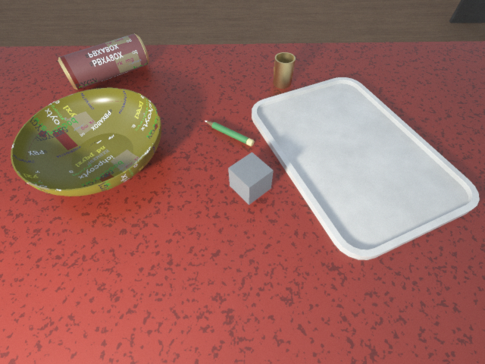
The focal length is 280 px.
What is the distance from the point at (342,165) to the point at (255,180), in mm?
133
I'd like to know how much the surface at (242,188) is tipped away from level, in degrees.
90
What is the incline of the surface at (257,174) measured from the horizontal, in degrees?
0
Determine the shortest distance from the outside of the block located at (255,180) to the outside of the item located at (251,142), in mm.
42
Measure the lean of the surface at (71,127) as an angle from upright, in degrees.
60
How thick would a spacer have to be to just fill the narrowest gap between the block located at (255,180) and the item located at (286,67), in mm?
182
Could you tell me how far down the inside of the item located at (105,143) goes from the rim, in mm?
44
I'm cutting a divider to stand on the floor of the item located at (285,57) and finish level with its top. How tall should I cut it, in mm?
38
